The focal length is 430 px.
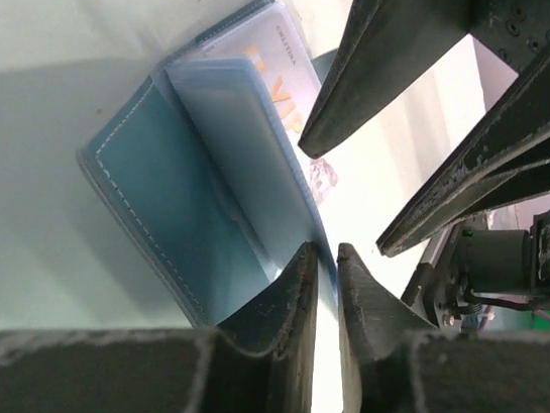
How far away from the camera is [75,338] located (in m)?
0.036

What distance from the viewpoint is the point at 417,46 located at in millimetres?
142

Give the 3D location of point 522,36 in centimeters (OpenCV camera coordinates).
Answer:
(8.2, -5.6, 13.3)

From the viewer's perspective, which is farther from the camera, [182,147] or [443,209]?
[182,147]

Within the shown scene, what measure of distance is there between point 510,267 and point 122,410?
0.409 meters

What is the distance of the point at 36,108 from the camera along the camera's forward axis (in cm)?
13.5

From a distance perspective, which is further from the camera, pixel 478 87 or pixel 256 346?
pixel 478 87

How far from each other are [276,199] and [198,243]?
3.8 centimetres

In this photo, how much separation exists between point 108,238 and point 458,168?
11.2 cm

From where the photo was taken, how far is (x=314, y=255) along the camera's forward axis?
0.132 metres

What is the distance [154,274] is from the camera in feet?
0.532

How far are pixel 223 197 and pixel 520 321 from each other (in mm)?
555

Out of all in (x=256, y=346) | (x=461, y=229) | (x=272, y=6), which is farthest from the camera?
(x=461, y=229)

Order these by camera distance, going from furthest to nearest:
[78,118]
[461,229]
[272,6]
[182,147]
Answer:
[461,229] → [272,6] → [182,147] → [78,118]

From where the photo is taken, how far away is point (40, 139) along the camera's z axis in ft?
0.444

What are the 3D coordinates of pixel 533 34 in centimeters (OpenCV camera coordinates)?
(8.3, -5.5, 12.8)

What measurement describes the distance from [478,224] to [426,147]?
0.135 meters

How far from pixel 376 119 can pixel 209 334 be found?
0.289m

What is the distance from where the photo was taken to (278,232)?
16.8cm

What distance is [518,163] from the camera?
11.5cm

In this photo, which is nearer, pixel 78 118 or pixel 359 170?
pixel 78 118

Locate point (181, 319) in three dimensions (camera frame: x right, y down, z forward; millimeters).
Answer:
(-35, 43, 170)

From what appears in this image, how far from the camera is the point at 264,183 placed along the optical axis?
155mm
